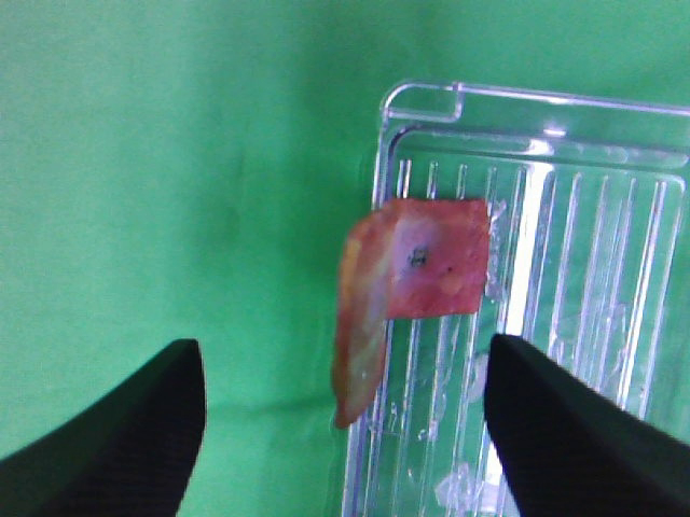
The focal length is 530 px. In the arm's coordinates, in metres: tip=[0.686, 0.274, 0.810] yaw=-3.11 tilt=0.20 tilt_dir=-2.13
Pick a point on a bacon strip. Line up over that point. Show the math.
Bacon strip: at (415, 264)
Going straight down, the gripper lands at: (342, 374)
Offset right in the image ≈ 0.035 m
Offset up in the image ≈ 0.007 m
Image right, in the arm's axes = (cos(yaw), sin(yaw)) = (cos(-3.11), sin(-3.11)) = (-1.000, -0.032)
Image up, in the arm's axes = (-sin(yaw), cos(yaw)) = (0.032, -1.000)
Move = offset right × image right + offset up × image up = 0.035 × (-1.000, -0.032) + 0.007 × (0.032, -1.000) = (-0.035, -0.008) m
New position = tip + move = (0.686, 0.274) + (-0.035, -0.008) = (0.651, 0.266) m
Distance to move = √((-0.035)² + (-0.008)²) = 0.036 m
Lined up to begin with (within 0.02 m)? 0.036 ≥ 0.02, so no
